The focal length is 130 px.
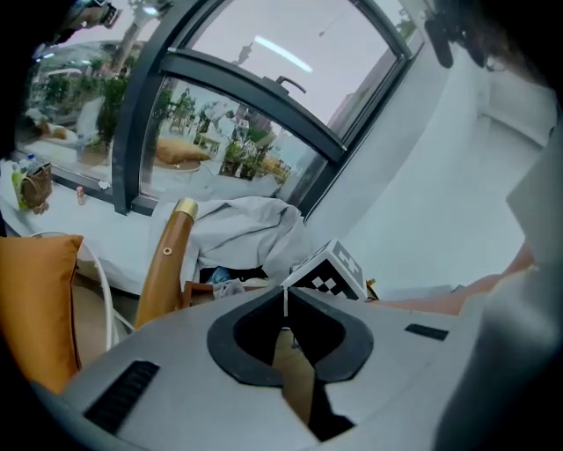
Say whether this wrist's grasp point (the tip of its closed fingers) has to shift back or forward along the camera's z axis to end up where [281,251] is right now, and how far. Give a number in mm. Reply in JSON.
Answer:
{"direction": "forward", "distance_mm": 356}

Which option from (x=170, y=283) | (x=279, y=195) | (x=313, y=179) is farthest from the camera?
(x=279, y=195)

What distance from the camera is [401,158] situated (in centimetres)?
37.5

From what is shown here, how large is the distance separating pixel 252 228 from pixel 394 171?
23.36 inches

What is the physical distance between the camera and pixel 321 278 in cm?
11.8

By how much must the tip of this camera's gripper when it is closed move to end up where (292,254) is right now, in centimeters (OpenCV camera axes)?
(2.5, 6.2, 38.1)

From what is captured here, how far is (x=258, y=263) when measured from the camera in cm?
46.5

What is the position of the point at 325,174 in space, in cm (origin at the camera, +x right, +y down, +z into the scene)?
(21.9, -25.9, 66.5)

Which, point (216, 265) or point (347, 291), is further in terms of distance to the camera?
point (216, 265)

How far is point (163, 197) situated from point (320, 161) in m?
0.856

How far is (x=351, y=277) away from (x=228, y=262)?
0.438m

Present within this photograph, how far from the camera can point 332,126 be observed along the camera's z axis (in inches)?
20.35

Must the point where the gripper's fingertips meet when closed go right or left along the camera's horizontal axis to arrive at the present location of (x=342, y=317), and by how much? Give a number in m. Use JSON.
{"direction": "right", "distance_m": 0.023}

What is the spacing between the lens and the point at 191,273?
38.2cm

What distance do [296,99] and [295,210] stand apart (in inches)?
18.04

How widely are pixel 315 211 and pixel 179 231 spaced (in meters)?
0.649

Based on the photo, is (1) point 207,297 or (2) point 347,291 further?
(1) point 207,297

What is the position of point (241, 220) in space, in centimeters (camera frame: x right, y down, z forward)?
(-16.8, -1.2, 51.5)

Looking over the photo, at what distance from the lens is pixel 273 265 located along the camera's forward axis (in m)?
0.466

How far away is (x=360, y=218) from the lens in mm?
490

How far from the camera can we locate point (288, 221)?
55.1 centimetres

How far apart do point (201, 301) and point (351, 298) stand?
21.6 centimetres

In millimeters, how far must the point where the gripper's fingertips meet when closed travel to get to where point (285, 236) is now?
391

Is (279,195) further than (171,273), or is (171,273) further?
(279,195)

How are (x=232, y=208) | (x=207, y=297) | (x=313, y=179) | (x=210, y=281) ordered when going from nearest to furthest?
(x=207, y=297)
(x=210, y=281)
(x=232, y=208)
(x=313, y=179)

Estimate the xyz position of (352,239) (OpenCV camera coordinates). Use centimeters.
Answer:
(29.6, 6.7, 53.3)

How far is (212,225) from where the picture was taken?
461mm
